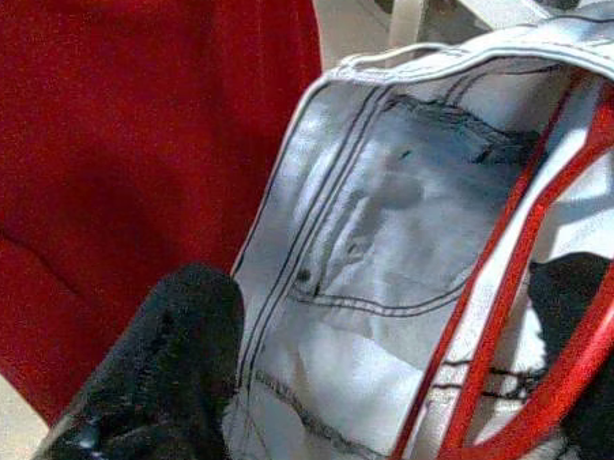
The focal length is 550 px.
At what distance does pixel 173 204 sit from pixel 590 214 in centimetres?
22.8

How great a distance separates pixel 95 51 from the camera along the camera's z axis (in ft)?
0.81

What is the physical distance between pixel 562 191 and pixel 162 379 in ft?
0.30

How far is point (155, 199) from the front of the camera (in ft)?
0.96

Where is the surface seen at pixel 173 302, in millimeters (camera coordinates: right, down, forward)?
(-19, 10, 80)

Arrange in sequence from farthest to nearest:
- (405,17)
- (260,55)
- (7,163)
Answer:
(405,17), (260,55), (7,163)

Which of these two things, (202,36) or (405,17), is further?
(405,17)

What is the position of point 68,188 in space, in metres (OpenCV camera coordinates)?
(-0.106, -0.018, 0.256)

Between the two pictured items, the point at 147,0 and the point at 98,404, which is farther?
the point at 147,0

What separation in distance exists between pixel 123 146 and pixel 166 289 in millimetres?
206

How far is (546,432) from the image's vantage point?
75 mm

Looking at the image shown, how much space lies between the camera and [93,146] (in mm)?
259

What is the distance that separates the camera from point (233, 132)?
0.33 meters

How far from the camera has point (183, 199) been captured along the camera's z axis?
11.93 inches

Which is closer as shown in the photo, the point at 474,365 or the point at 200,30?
the point at 474,365

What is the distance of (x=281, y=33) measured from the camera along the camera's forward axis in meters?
0.35

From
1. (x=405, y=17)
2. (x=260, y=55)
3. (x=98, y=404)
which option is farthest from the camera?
(x=405, y=17)

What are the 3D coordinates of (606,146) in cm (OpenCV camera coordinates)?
(5.7, -1.6, 10.0)

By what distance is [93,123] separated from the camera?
0.837 ft

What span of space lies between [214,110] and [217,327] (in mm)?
245

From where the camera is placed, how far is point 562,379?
0.07 meters
